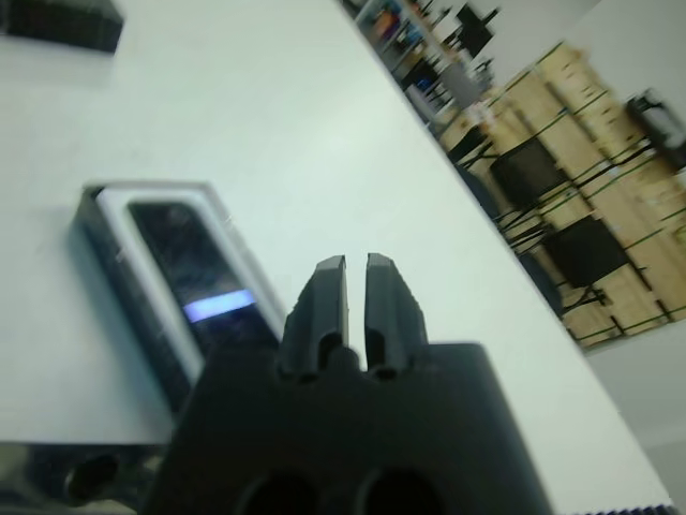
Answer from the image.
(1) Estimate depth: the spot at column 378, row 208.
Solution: Looks like 0.312 metres.
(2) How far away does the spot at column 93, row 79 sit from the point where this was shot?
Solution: It's 0.166 metres away.
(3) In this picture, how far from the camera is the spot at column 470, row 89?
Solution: Around 2.368 metres.
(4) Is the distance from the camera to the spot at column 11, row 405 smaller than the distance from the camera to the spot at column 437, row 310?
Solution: Yes
